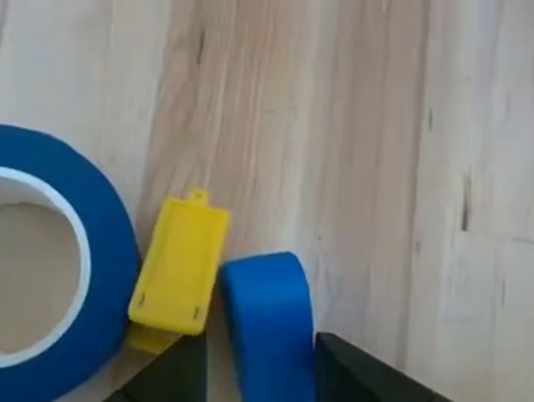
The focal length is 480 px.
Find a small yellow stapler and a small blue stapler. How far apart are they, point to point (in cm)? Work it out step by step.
Small yellow stapler: pixel (176, 281), depth ≈ 10.4 cm
Small blue stapler: pixel (266, 352), depth ≈ 10.9 cm
Difference across the image ≈ 2.6 cm
Depth difference = 10.9 − 10.4 = 0.5 cm
Straight-line distance = √(difference across the image² + depth difference²) = √(2.6² + 0.5²) = 2.6 cm
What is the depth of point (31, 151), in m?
0.104
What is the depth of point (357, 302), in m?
0.133
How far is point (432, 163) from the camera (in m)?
0.140
